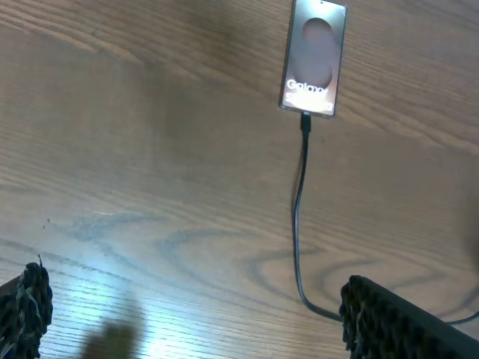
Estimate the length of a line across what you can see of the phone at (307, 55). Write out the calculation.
Real size ≈ 7.6 cm
Edges: (286, 53), (340, 60)
Size in pixels = √((340 − 286)² + (60 − 53)²) = 54 px
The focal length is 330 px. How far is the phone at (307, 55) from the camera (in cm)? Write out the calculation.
Depth = focal length × real size ÷ size in pixels = 330 × 7.6 ÷ 54 = 46.4 cm
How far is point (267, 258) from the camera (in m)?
0.416
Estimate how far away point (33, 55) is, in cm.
38.5
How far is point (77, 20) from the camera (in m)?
0.396
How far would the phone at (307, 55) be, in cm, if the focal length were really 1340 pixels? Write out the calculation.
Depth = focal length × real size ÷ size in pixels = 1340 × 7.6 ÷ 54 = 188.6 cm
